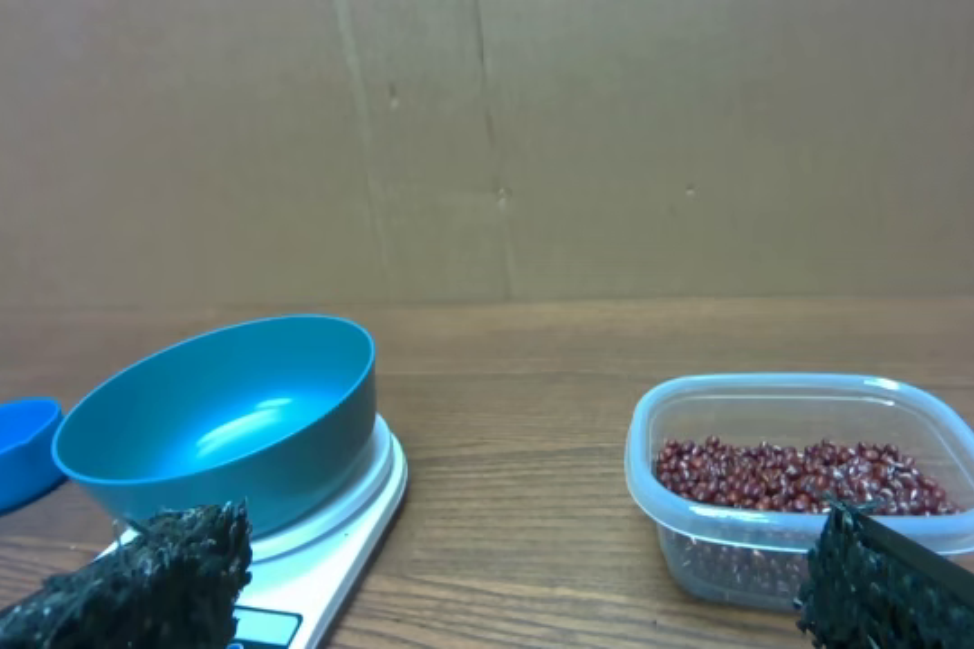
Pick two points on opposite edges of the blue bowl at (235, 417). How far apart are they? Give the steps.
True span ≈ 16.1 cm
Opposite edges: (64, 425), (372, 425)
Apparent span = 372 - 64 = 308 px
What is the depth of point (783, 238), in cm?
57.6
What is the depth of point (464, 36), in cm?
55.7
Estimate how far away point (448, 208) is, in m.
0.63
